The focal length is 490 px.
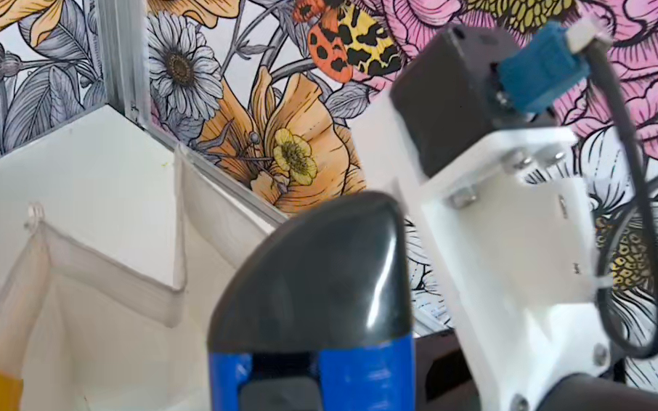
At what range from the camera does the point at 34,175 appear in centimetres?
50.6

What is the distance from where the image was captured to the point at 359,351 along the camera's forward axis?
0.245ft

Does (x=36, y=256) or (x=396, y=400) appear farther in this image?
(x=36, y=256)

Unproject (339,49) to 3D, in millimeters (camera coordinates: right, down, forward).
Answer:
(9, -135, 462)

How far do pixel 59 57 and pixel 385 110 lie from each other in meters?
0.531

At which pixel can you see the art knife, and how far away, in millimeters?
(311, 348), 75 millimeters

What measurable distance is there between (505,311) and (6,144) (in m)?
0.591

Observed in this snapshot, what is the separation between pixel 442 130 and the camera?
5.29 inches

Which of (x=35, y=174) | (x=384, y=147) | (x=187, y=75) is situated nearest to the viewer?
(x=384, y=147)

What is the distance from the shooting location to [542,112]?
134 millimetres

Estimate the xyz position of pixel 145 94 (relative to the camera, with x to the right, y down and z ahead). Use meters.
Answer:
(-0.244, -0.136, 0.648)

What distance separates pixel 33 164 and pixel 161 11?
0.692 ft

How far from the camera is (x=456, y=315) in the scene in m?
0.124

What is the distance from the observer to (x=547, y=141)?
12.9cm

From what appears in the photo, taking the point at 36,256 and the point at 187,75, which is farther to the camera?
the point at 187,75

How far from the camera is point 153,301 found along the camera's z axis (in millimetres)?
215

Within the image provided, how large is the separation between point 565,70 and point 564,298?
0.052 m

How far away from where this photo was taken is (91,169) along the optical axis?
532 mm
